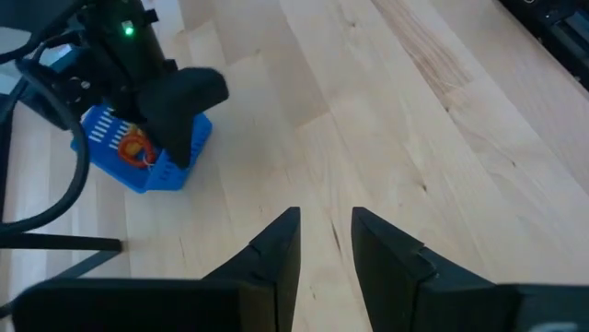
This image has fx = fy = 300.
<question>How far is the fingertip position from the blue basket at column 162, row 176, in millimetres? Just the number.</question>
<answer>268</answer>
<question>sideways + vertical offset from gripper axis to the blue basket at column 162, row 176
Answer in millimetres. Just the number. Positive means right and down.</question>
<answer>(-159, 64)</answer>
